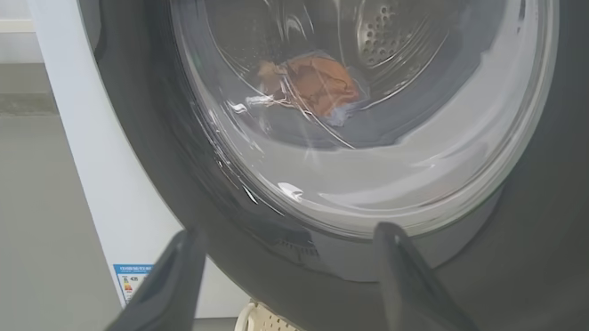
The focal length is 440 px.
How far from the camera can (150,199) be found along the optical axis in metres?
0.529

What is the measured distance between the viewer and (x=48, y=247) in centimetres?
80.1

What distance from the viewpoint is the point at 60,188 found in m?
0.970

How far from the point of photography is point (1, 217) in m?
0.878

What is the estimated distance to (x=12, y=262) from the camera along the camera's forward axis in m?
0.768

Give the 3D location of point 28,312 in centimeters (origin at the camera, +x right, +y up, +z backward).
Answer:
(-42.0, -23.3, -67.1)

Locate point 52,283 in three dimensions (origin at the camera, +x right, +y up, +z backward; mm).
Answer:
(-410, -201, -728)

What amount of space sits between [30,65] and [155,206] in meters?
1.027

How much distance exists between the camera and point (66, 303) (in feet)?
2.256

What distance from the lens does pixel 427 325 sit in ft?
0.229

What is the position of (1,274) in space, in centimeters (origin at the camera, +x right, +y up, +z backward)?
(-50.9, -19.0, -74.1)

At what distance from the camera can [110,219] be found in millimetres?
546

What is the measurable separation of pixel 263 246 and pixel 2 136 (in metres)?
1.055

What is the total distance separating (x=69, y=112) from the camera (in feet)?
1.564
